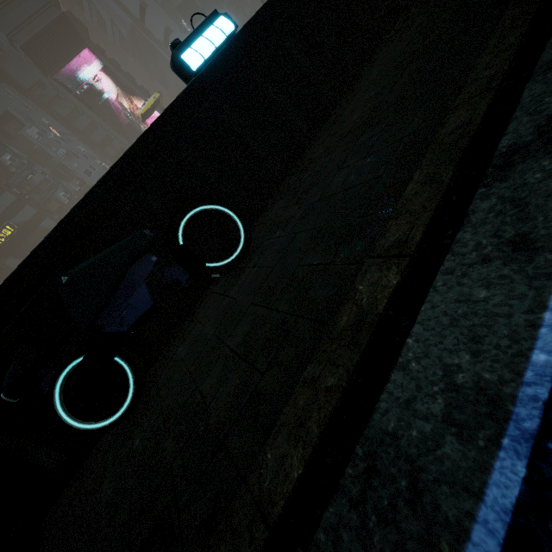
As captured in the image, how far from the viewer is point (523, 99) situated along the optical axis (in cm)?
144

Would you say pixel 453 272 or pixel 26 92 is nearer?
pixel 453 272

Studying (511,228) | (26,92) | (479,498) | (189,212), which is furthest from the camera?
(26,92)

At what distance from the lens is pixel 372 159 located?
240cm

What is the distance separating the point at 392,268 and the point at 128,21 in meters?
92.7

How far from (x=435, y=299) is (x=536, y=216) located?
0.44 meters

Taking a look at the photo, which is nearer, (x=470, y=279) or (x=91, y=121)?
(x=470, y=279)

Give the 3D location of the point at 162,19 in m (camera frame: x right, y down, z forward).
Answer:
(-24.59, -55.64, 59.84)

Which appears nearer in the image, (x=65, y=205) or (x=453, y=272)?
(x=453, y=272)

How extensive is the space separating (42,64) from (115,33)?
39735mm

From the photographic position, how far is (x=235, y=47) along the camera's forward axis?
443cm

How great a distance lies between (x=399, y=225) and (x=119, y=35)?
101m

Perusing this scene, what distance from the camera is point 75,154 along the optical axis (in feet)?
157

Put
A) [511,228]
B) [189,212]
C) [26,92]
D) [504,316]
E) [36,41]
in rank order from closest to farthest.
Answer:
1. [504,316]
2. [511,228]
3. [189,212]
4. [36,41]
5. [26,92]

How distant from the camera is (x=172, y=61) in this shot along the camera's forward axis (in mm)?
4047

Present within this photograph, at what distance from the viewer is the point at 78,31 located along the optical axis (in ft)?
149

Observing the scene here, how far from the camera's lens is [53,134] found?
152 feet

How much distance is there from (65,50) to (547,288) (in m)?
67.6

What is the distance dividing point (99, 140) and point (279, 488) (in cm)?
6430

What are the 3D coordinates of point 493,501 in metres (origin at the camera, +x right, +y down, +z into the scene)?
(0.50, 0.52, 0.64)

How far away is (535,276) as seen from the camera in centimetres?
86

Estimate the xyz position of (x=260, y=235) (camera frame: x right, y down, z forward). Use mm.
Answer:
(-205, -556, 3746)

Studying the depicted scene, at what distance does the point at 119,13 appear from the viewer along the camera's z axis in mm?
63375
